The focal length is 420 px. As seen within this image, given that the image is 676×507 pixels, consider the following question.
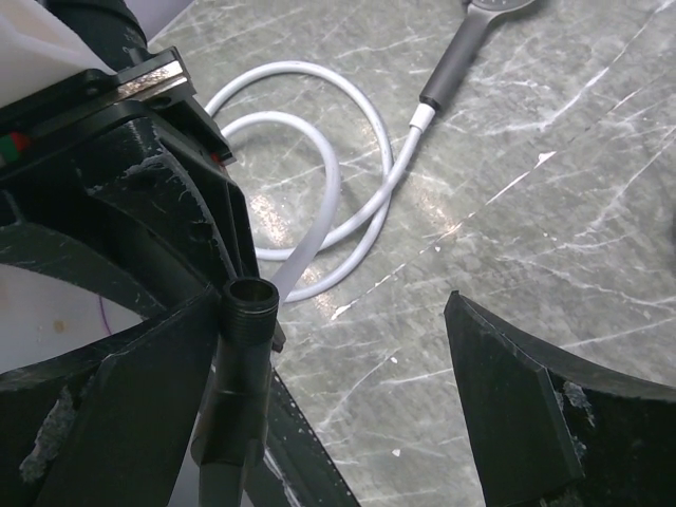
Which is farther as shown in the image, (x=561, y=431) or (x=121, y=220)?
(x=121, y=220)

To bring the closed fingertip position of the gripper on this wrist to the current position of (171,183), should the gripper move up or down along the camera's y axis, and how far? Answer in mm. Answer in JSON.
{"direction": "up", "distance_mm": 38}

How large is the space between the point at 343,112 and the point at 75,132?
473mm

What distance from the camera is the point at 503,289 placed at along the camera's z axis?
18.80 inches

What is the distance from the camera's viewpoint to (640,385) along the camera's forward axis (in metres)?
0.072

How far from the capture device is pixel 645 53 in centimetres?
46.9

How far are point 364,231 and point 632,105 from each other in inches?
13.32

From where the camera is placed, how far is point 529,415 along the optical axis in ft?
0.263

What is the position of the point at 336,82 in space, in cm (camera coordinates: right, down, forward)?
(-1.3, -22.2, 54.7)

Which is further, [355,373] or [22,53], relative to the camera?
[355,373]

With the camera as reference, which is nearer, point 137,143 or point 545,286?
point 137,143

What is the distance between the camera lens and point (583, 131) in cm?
47.5

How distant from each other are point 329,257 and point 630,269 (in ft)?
1.124

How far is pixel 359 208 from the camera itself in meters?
0.528

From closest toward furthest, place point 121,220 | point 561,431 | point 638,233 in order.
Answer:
point 561,431
point 121,220
point 638,233

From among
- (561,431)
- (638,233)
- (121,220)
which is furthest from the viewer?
(638,233)

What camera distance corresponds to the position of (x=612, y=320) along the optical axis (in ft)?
1.470

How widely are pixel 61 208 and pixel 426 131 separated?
0.463 m

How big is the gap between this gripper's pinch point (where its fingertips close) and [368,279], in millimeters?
369

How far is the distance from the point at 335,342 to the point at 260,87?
1.201 ft

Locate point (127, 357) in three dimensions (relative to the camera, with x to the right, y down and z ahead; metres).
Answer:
(-0.047, 0.023, 0.088)

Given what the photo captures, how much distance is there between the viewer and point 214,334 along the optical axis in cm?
14.4

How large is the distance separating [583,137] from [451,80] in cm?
16.6

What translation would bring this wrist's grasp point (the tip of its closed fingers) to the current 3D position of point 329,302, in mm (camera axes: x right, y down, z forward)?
(-16, 46, 375)

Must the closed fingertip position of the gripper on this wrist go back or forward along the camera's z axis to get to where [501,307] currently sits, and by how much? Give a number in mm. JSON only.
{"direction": "forward", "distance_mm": 327}

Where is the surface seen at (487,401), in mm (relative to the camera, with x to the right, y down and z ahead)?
(36, 38, 105)

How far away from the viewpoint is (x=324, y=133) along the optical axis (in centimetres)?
55.0
